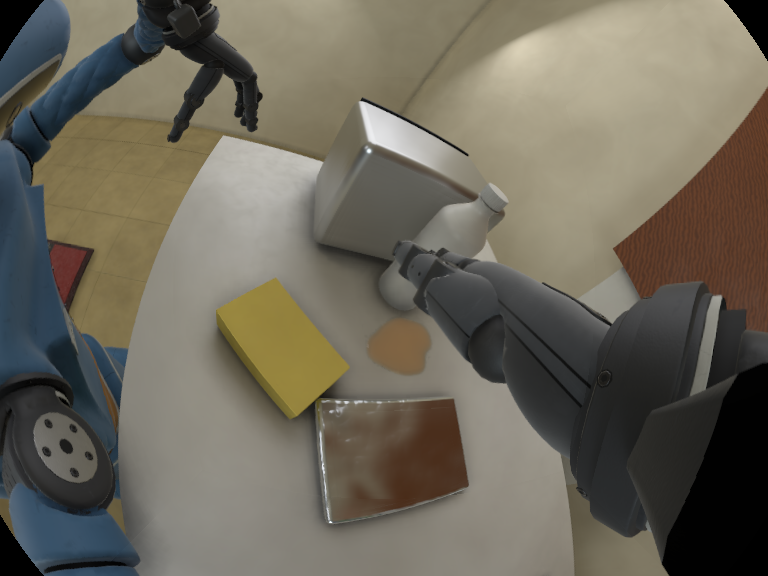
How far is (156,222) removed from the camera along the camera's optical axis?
1080 mm

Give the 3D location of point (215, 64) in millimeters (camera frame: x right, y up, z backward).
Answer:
(-182, 241, -177)

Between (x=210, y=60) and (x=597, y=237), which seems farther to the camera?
(x=597, y=237)

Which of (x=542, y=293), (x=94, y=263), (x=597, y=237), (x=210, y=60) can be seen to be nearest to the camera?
(x=542, y=293)

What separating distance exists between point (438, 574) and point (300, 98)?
246.5 centimetres

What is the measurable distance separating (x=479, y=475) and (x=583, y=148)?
0.999 m

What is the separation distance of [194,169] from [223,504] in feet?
6.428

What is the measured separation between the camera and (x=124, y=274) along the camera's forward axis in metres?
0.863

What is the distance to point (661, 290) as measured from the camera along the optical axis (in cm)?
3.8

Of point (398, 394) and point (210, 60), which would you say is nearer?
point (210, 60)

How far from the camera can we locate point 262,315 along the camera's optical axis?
0.254 m

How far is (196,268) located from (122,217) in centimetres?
146.2

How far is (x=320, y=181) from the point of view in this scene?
42.1 centimetres

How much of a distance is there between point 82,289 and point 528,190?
2.013m

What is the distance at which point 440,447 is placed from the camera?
29.3 cm

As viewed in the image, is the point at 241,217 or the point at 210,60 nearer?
the point at 210,60

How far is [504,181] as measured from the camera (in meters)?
0.978

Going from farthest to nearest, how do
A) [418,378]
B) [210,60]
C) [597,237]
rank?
[597,237]
[418,378]
[210,60]

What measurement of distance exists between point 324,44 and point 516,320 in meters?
2.195

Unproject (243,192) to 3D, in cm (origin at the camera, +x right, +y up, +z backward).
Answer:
(-22.3, 15.2, -36.8)

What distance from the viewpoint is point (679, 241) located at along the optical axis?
0.331 meters

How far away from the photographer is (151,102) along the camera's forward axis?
1.232 meters

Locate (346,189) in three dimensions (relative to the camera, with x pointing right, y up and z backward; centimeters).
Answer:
(-4.6, 12.1, -31.2)
